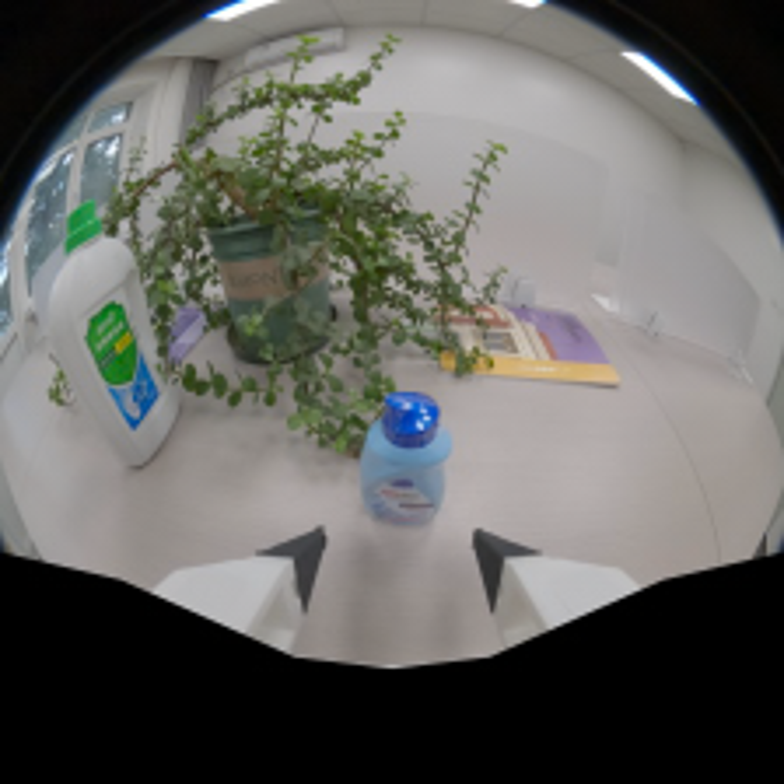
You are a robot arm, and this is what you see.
Width across the small blue bottle, please.
around 4.0 cm
I'd like the distance from the camera to the small blue bottle.
around 14.7 cm
Work out whether the bushy potted plant or the booklet is the more distant one.
the booklet
